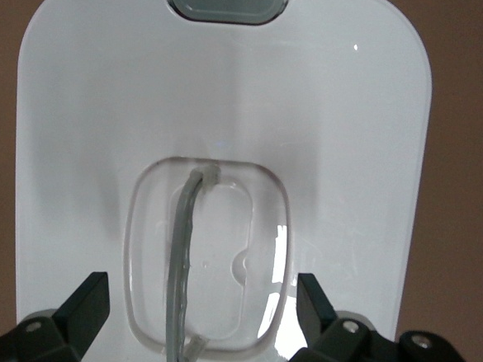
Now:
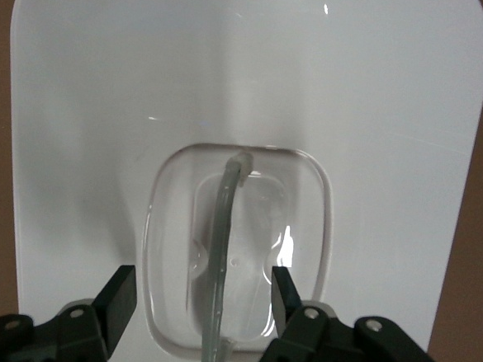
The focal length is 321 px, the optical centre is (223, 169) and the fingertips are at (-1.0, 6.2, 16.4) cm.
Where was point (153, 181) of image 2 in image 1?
[133, 190]
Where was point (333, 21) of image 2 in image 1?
[285, 52]
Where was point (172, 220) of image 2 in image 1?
[151, 225]
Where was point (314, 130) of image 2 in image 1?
[274, 146]
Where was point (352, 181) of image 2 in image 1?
[310, 192]
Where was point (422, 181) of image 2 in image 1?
[374, 194]
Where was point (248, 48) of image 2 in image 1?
[213, 75]
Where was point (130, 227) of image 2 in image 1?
[113, 231]
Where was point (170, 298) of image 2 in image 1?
[149, 298]
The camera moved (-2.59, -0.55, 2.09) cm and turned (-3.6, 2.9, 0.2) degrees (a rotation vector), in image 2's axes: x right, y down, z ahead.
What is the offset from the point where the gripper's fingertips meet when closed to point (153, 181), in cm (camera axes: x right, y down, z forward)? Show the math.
In image 1: (133, 190)
Lens distortion: small
Corrected for the turn = (133, 190) rotated by (3.6, -2.9, -0.2) degrees = (115, 170)
Parallax in x = 115 - 153 = -38 px
Pixels from centre = 115 - 223 = -108 px
Depth = (focal length * move right - pixels from centre * move ahead) / parallax = (321 * (-2.59) - (-108) * 2.09) / (-38) = (-831.39 - (-225.72)) / (-38) = -605.67 / (-38) = 15.9 cm
Right of the camera = (x - centre x) * depth / focal length = (153 - 223) * 15.9 / 321 = -3.5 cm
Down from the camera = (y - centre y) * depth / focal length = (181 - 169) * 15.9 / 321 = 0.6 cm
From the fingertips = (right, down, depth) - fingertips = (-3.5, 0.6, 15.9) - (-1.0, 6.2, 16.4) = (-2.5, -5.6, -0.5) cm
If I closed now, would that point be between the fingertips? no
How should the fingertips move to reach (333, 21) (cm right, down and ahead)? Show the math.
In image 1: (285, 52)
Lens distortion: small
Corrected for the turn = (285, 52) rotated by (3.6, -2.9, -0.2) degrees = (269, 30)
Parallax in x = 269 - 333 = -64 px
Pixels from centre = 269 - 223 = 46 px
Depth = (focal length * move right - pixels from centre * move ahead) / parallax = (321 * (-2.59) - 46 * 2.09) / (-64) = (-831.39 - 96.14) / (-64) = -927.53 / (-64) = 14.5 cm
Right of the camera = (x - centre x) * depth / focal length = (333 - 223) * 14.5 / 321 = 5.0 cm
Down from the camera = (y - centre y) * depth / focal length = (21 - 169) * 14.5 / 321 = -6.7 cm
From the fingertips = (right, down, depth) - fingertips = (5.0, -6.7, 14.5) - (-1.0, 6.2, 16.4) = (6.0, -12.9, -1.9) cm
If I closed now, would that point be between the fingertips? no
